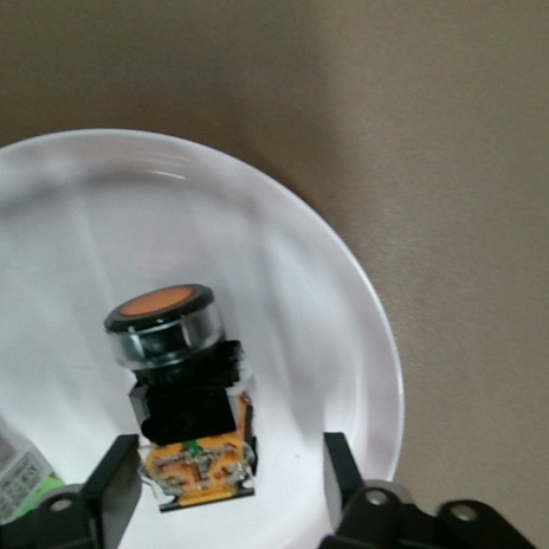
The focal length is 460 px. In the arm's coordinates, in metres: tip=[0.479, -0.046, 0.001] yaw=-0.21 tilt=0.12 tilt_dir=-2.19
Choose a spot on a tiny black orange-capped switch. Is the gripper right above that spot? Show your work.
Tiny black orange-capped switch: at (178, 386)
Going straight down, the gripper lands at: (230, 452)
Error right in the picture ≈ -0.014 m
Error up in the picture ≈ 0.035 m
Picture right, in the arm's axes = (cos(yaw), sin(yaw)) = (cos(-0.21), sin(-0.21)) = (0.978, -0.208)
Picture up, in the arm's axes = (-sin(yaw), cos(yaw)) = (0.208, 0.978)
Move = error right × picture right + error up × picture up = -0.014 × (0.978, -0.208) + 0.035 × (0.208, 0.978) = (-0.006, 0.037) m
New position = tip + move = (0.479, -0.046) + (-0.006, 0.037) = (0.473, -0.009) m
Distance to move = √((-0.006)² + 0.037²) = 0.037 m
Lined up (within 0.02 m)? 0.037 ≥ 0.02, so no
